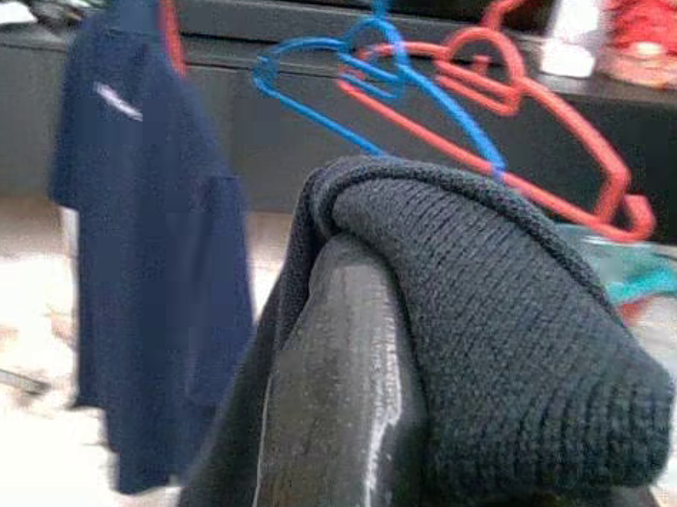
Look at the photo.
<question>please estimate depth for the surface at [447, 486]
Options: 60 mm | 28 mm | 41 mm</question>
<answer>60 mm</answer>
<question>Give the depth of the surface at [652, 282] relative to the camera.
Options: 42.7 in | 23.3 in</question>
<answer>42.7 in</answer>
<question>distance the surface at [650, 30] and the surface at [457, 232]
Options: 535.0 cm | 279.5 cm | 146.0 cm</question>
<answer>146.0 cm</answer>
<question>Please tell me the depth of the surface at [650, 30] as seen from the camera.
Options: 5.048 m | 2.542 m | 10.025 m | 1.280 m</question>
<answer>1.280 m</answer>
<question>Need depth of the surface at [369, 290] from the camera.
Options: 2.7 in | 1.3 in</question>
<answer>2.7 in</answer>
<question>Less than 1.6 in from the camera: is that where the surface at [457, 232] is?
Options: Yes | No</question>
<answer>No</answer>
